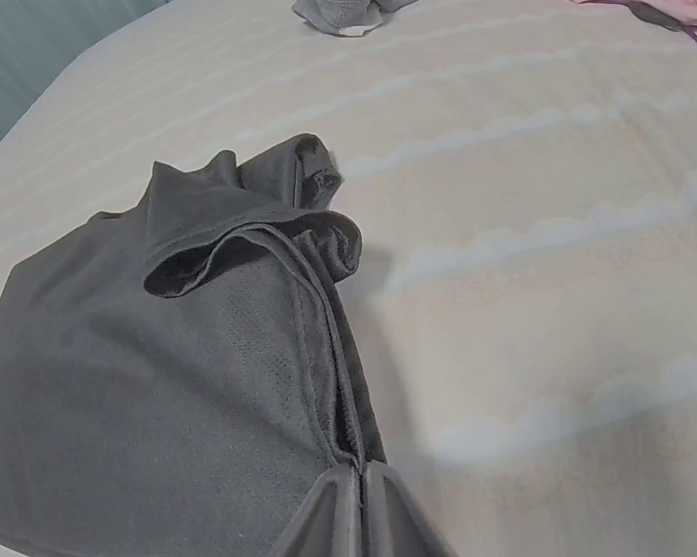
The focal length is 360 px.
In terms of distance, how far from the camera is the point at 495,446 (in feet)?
0.357

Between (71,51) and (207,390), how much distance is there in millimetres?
2076

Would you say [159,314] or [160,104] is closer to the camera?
[159,314]

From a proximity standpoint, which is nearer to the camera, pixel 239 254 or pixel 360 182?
pixel 239 254

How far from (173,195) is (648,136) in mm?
258

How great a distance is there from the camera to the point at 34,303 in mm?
185

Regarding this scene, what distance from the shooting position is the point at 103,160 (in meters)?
0.325

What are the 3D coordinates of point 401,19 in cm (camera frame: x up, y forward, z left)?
(25.6, 30.7, -5.2)

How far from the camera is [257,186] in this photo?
0.646 ft

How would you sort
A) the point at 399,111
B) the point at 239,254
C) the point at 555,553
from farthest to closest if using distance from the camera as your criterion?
the point at 399,111 > the point at 239,254 > the point at 555,553

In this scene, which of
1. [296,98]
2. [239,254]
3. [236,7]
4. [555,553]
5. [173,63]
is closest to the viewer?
[555,553]

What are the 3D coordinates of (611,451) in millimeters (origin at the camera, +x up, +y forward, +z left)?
(-57, 95, -88)

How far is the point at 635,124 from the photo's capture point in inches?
6.45

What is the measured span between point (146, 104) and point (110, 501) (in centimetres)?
42.3

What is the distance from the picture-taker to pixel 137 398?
0.128 meters

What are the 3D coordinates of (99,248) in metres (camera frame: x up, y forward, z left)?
(0.019, 0.197, 0.155)

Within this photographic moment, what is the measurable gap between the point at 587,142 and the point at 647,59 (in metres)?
0.133

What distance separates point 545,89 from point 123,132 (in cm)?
41.0

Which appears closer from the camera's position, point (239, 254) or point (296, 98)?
point (239, 254)

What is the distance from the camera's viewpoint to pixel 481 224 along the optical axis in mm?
158

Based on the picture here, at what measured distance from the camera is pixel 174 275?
0.147 metres

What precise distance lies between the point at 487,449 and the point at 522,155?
0.146m

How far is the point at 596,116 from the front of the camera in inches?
6.87
